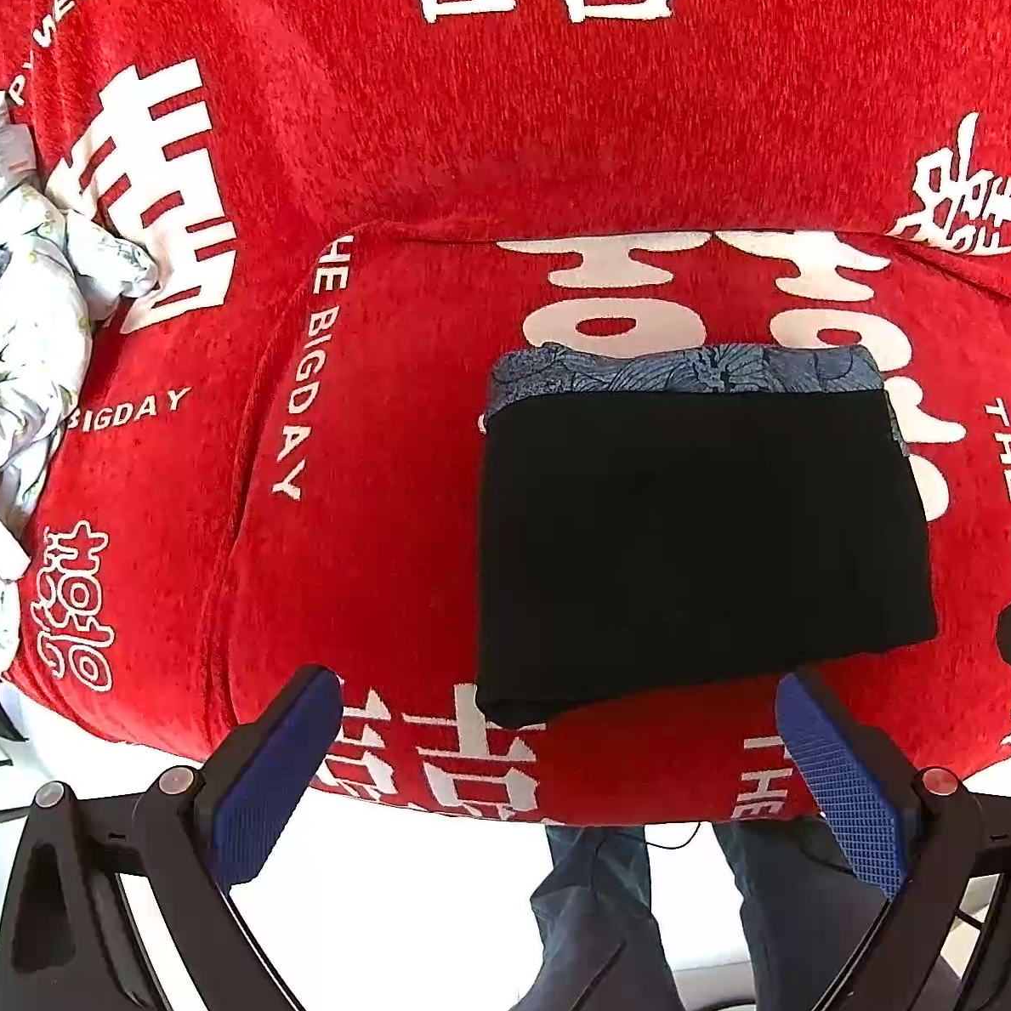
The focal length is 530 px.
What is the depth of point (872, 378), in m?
0.30
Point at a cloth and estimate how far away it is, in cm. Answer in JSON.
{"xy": [603, 599], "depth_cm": 28.6}
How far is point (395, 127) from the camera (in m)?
0.35
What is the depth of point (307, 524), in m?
0.39
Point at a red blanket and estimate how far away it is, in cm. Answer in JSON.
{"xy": [390, 165], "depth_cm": 38.6}
